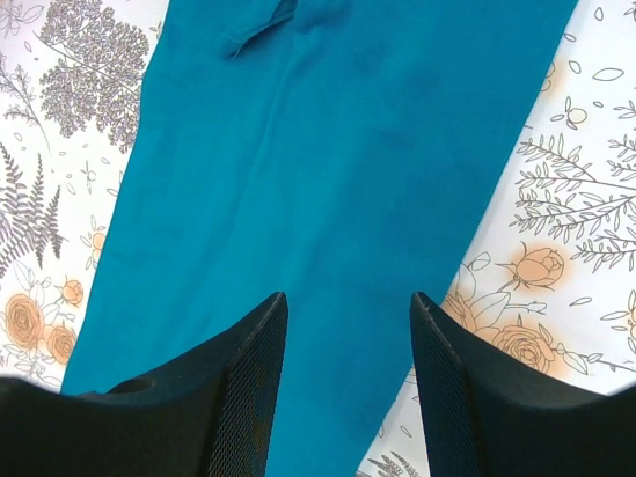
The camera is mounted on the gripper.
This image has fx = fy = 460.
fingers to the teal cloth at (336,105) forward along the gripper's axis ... 10.8 cm.
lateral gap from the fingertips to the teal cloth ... 0.6 cm to the left.
